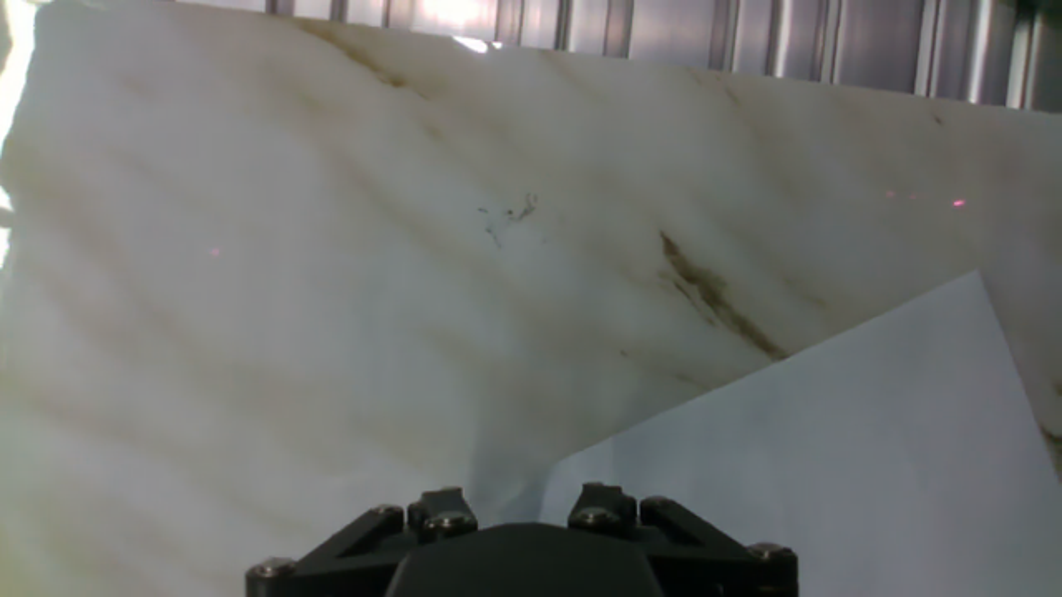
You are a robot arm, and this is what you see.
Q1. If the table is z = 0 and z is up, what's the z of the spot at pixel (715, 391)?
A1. around 0 millimetres

